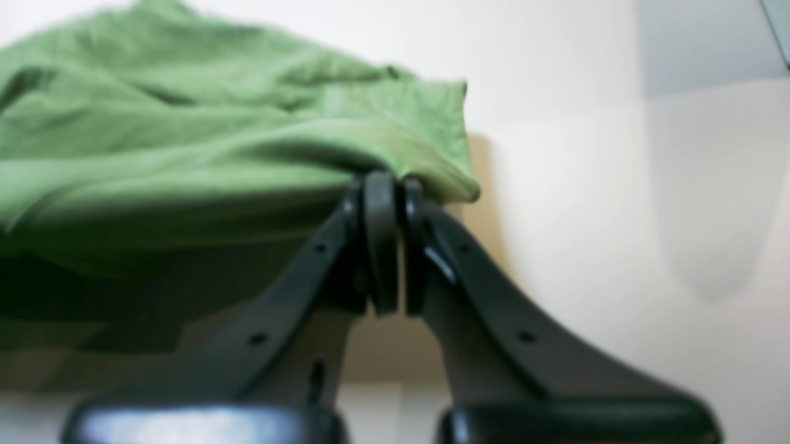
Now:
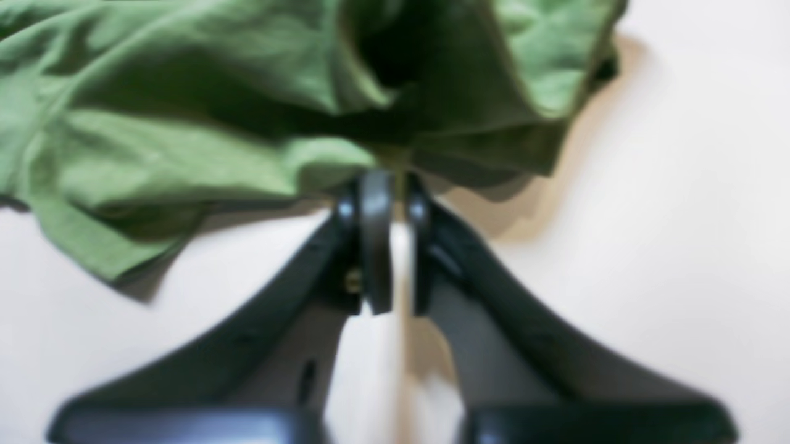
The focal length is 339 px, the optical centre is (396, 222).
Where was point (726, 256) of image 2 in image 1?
[533, 233]
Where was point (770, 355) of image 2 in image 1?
[578, 285]
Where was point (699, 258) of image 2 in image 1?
[518, 238]
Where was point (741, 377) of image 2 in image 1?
[565, 303]
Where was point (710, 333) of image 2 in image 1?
[538, 281]
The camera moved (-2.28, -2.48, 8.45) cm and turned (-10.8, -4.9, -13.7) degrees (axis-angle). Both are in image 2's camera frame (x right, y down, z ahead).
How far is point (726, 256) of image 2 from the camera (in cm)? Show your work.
Same point in image 1: (533, 233)
Lens distortion: small
Without the rotation = (533, 233) rotated by (10.8, 4.9, 13.7) degrees = (569, 206)
Disparity in x = 569 - 726 = -157 px
Pixels from centre = 569 - 396 = 173 px
Depth = (focal length * move right - pixels from centre * move ahead) / disparity = (339 * (-2.28) - 173 * 8.45) / (-157) = (-772.92 - 1461.85) / (-157) = -2234.77 / (-157) = 14.2 cm
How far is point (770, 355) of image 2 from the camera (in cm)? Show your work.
Same point in image 1: (578, 285)
Lens distortion: too large to triangulate
Depth ≈ 13.7 cm
